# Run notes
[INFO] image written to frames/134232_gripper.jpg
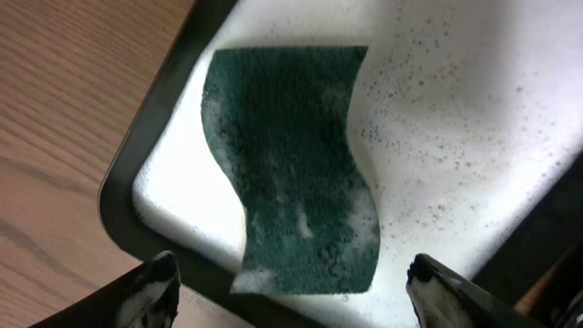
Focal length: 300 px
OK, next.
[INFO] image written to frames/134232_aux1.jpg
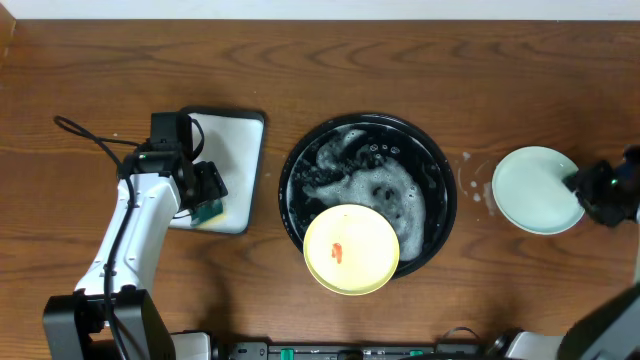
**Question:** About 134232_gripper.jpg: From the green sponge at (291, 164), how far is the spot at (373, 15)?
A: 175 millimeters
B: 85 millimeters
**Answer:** B

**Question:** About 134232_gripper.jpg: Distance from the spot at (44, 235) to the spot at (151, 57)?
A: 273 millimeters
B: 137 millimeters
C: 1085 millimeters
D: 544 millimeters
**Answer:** B

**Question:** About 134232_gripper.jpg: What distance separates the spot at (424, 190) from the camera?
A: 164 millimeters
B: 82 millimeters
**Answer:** A

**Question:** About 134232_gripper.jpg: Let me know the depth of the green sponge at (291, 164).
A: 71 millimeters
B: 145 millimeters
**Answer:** B

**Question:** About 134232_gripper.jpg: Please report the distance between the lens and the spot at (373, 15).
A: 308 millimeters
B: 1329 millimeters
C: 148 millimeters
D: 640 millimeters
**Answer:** C

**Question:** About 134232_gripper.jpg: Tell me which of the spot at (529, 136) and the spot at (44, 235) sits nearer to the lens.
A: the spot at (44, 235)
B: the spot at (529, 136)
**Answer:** B

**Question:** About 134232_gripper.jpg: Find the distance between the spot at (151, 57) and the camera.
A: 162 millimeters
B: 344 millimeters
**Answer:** A

